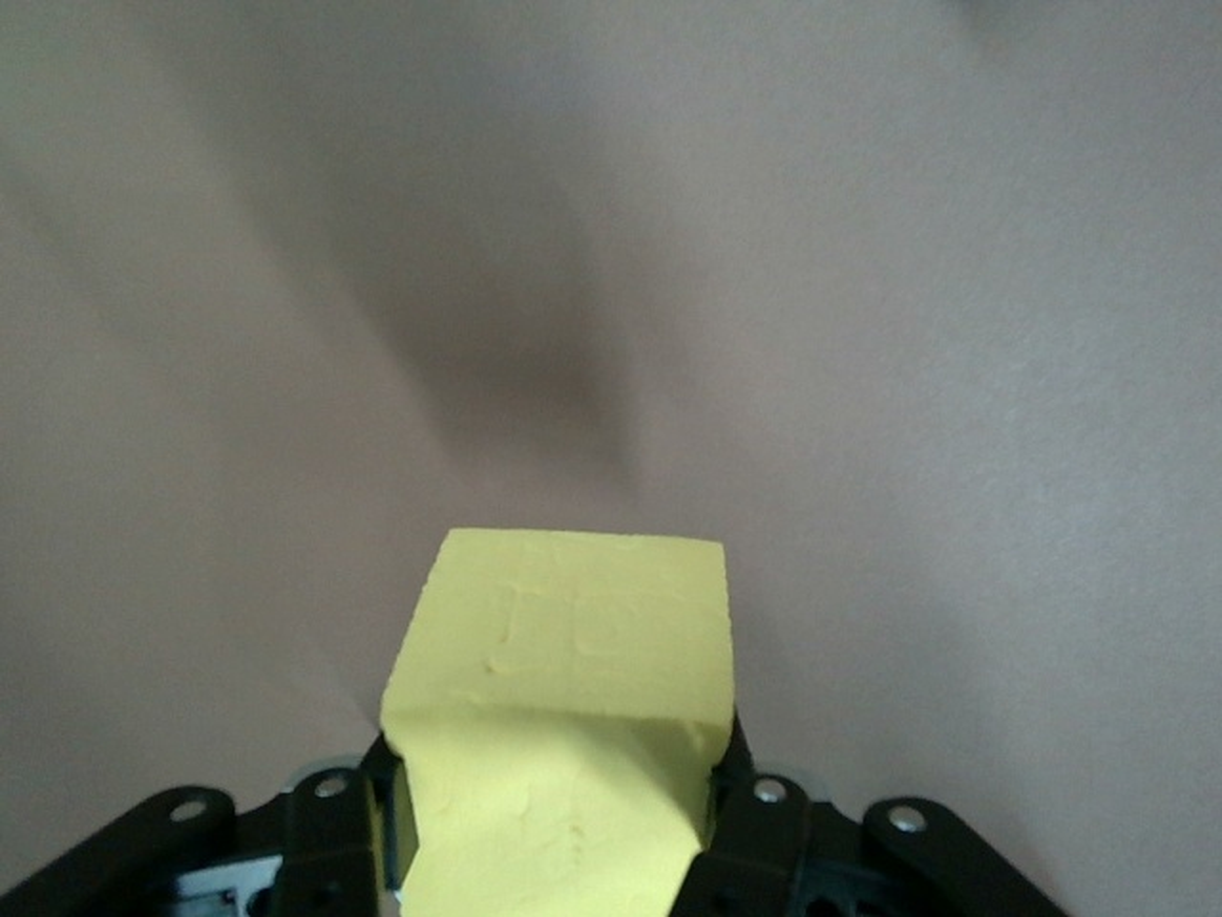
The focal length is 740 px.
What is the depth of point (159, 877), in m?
0.096
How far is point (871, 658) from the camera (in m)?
0.280
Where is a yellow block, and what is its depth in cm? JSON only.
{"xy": [558, 705], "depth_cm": 12.1}
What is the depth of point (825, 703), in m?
0.292
